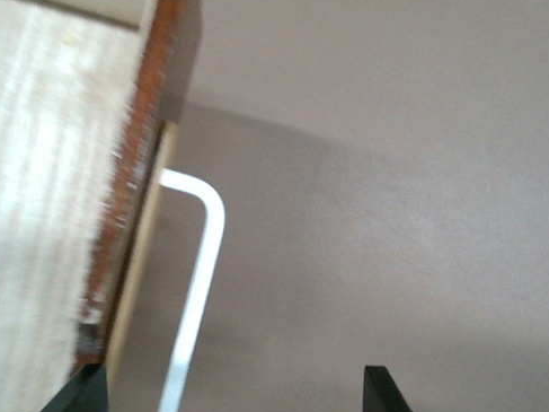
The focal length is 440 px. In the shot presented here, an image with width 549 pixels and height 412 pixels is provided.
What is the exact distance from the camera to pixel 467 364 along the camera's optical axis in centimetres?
34.2

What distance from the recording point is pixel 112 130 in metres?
0.216

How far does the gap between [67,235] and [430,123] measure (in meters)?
0.279

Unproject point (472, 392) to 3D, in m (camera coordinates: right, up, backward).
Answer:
(0.156, -0.147, -0.340)

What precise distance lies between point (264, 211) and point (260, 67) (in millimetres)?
113

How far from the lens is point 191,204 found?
1.095 ft

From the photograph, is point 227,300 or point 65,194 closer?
point 65,194

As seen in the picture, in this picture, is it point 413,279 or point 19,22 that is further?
point 413,279

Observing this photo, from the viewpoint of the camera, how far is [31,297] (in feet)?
0.678

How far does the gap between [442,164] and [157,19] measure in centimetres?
26.6

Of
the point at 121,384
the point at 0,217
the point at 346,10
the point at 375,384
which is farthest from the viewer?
the point at 346,10

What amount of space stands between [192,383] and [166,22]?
263 millimetres

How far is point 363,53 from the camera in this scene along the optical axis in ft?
1.158

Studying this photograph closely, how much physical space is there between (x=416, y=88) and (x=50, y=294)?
0.299 m

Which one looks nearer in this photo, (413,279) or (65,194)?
(65,194)

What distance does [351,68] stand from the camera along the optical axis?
1.153 feet

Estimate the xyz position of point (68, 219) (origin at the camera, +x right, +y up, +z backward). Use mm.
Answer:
(-101, -7, -211)

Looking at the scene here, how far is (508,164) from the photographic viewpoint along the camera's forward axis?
1.168ft

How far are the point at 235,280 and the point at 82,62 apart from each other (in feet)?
0.606

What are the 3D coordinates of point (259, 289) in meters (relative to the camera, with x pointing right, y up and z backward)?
(-0.012, -0.064, -0.333)

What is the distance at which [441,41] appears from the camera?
359 mm

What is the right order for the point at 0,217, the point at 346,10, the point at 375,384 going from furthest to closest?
the point at 346,10 > the point at 0,217 > the point at 375,384

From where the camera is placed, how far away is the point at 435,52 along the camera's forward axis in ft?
1.173
